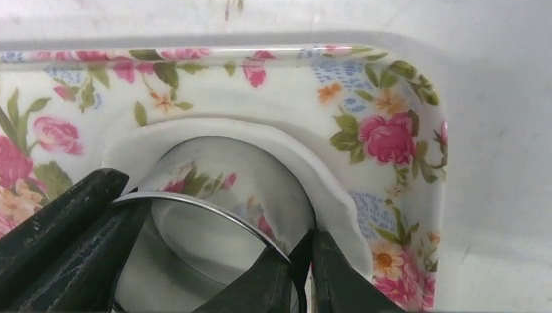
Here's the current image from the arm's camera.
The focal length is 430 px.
From the camera's viewpoint, the farther of the surface at (211, 158) and the surface at (541, 76) is the surface at (211, 158).
Along the camera's viewing axis, the surface at (368, 218) is fourteen centimetres out.
From the viewpoint of this photo, the surface at (203, 254) is sixteen centimetres away.
A straight line from the surface at (368, 218) to the surface at (459, 5) would be seven centimetres long.
In the comparison between the surface at (355, 214) and the surface at (314, 72), the closer to the camera is the surface at (314, 72).
The range from the camera to the surface at (459, 5) is ten centimetres.
